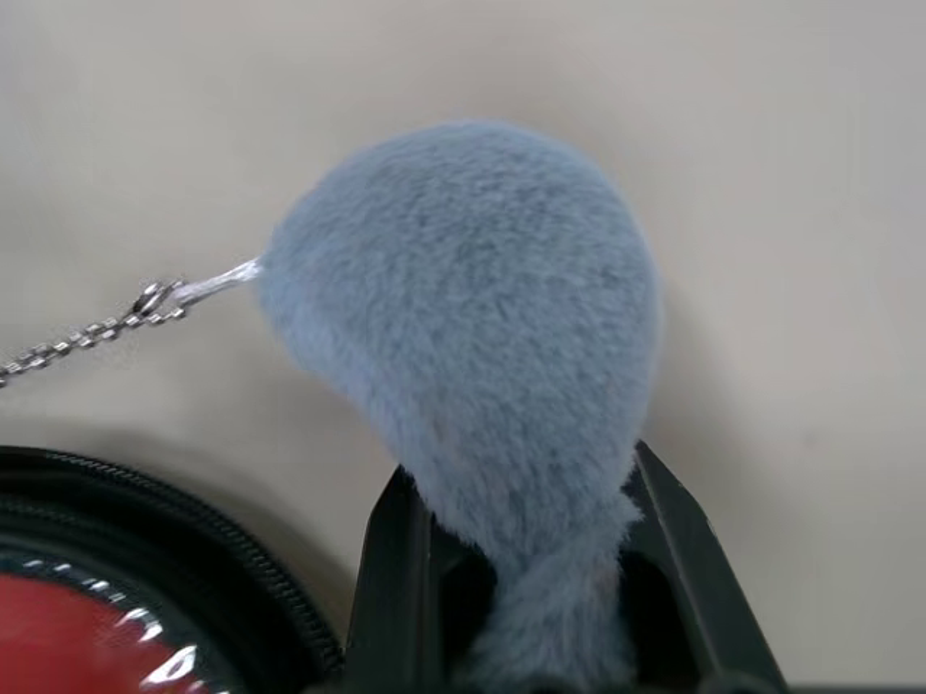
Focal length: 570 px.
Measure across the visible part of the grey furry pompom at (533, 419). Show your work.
Real span ≈ 6.3 cm
Opposite edges: (381, 143), (618, 572)
Span in the image = sqrt((618 - 381)^2 + (572 - 143)^2) = 490 px
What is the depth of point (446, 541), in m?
0.061
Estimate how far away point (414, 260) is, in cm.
6.7
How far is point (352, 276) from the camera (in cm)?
6.9
